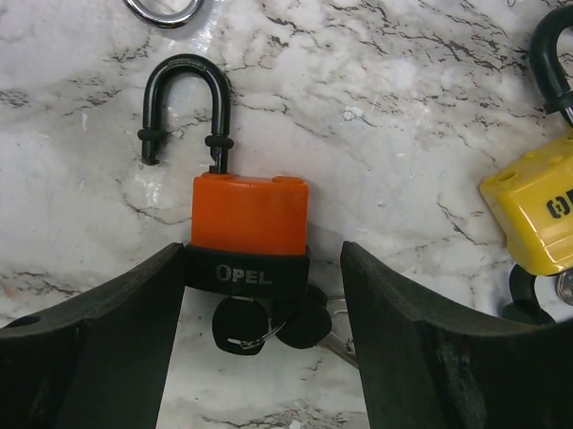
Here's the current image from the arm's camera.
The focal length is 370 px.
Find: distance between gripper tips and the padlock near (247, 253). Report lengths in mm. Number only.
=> 19
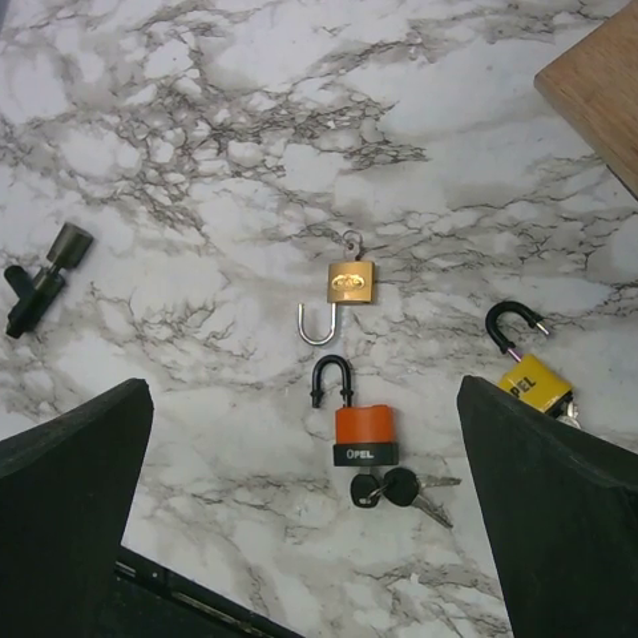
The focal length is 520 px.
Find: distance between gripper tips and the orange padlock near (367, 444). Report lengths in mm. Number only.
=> 229
